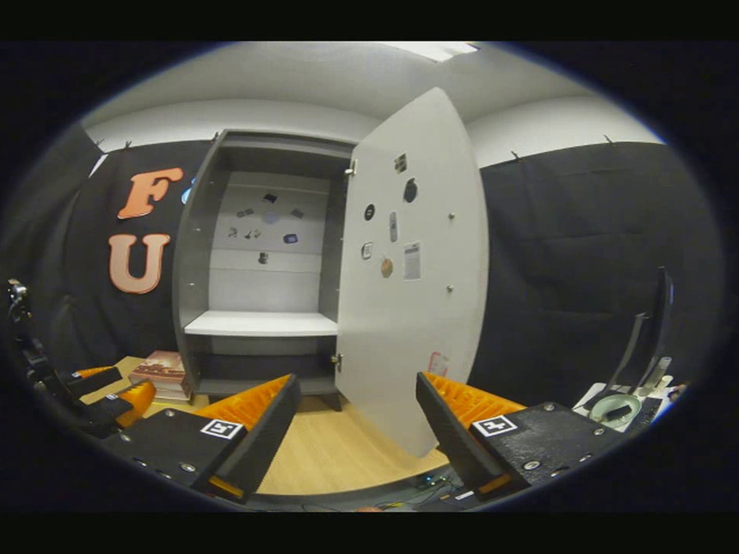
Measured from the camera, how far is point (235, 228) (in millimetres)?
718

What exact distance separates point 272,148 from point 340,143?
0.649 ft

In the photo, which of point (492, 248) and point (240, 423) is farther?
point (492, 248)

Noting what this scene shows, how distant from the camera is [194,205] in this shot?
40.4 cm

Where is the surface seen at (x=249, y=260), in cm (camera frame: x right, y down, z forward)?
(-39.7, -6.5, 74.5)

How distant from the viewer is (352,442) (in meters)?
0.54

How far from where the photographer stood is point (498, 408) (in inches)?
3.31

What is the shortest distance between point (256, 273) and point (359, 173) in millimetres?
500

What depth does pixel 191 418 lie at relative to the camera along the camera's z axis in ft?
0.20

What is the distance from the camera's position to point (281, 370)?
695mm

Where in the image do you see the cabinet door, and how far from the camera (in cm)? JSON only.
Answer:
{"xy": [411, 269], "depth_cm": 31.5}

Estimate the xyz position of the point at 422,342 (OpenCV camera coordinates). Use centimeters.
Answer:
(6.5, 9.0, 28.4)

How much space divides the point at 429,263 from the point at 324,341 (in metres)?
0.57

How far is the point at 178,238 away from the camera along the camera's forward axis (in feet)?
1.23

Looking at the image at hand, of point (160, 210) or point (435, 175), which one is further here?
point (160, 210)

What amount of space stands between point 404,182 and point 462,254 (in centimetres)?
17.8

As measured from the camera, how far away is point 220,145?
454 millimetres

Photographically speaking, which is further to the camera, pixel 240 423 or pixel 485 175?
pixel 485 175
